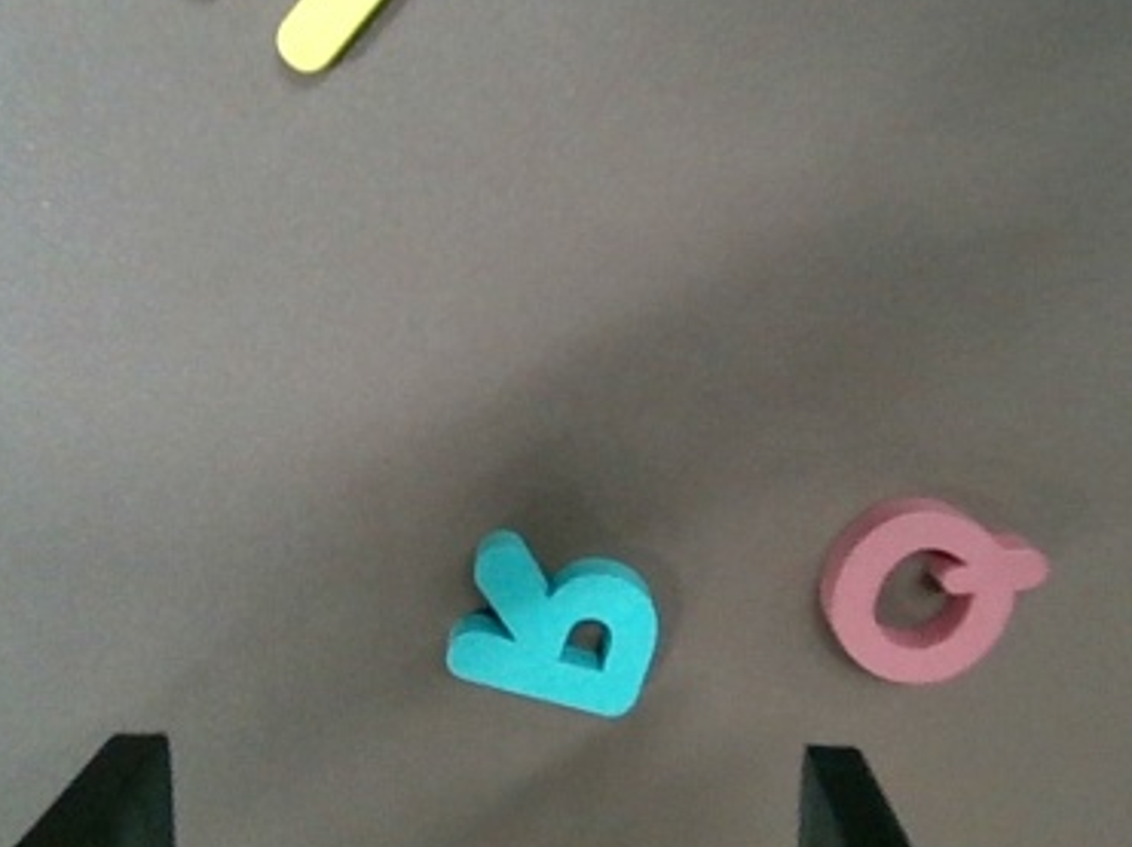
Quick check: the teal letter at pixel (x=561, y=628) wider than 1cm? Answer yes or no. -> Yes.
